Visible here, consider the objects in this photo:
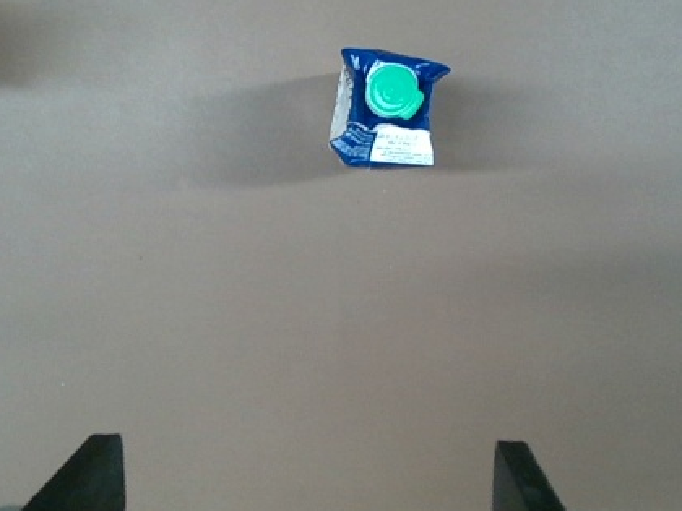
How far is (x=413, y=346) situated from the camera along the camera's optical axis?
2.044 feet

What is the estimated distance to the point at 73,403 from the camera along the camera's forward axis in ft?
2.104

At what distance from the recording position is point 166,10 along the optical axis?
0.562 m

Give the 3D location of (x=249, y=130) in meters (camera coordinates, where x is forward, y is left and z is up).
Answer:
(0.583, 0.085, 0.116)

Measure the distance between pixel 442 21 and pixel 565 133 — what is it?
0.154 metres

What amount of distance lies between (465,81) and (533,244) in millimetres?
167

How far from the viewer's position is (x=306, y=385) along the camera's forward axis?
0.633 m

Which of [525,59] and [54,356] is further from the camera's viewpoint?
[54,356]

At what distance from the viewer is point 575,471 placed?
0.648 m

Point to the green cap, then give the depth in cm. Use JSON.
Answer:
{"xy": [392, 90], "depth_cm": 37.7}

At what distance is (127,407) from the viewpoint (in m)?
0.641

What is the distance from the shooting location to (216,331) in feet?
2.046

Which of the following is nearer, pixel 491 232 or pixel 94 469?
pixel 94 469

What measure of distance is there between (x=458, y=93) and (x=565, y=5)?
0.123 meters

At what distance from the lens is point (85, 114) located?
58.3cm

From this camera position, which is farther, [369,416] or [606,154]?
[369,416]

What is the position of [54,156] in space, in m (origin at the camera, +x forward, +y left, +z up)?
(0.591, 0.270, 0.093)

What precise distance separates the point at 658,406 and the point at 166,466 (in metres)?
0.505
